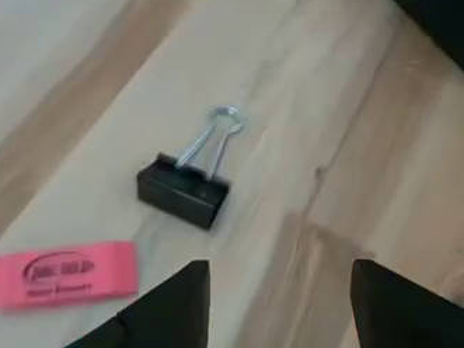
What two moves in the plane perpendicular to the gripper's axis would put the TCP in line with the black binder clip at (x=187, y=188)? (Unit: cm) 3.2 centimeters left, 0.1 centimeters up
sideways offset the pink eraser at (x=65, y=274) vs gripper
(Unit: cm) 7.4 centimeters left
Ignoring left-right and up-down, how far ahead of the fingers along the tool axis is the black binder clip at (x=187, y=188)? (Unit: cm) ~7.0 centimeters
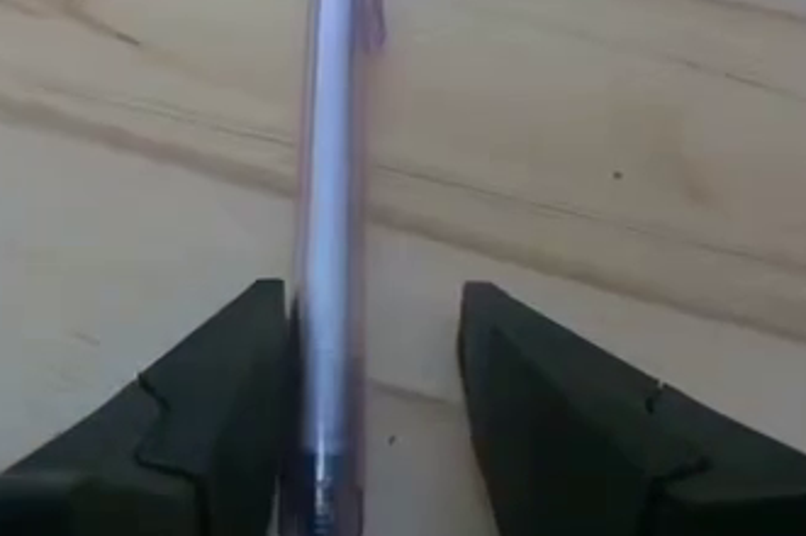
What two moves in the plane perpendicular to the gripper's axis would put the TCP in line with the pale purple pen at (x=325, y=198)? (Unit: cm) 0.7 centimeters left, 1.5 centimeters up
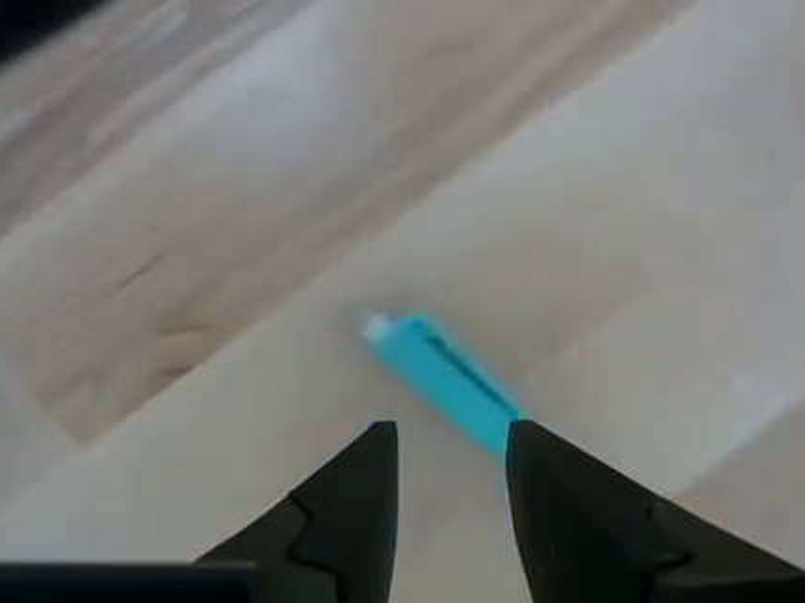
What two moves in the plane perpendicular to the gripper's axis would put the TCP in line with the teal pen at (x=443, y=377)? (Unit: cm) 0.1 centimeters left, 0.6 centimeters up
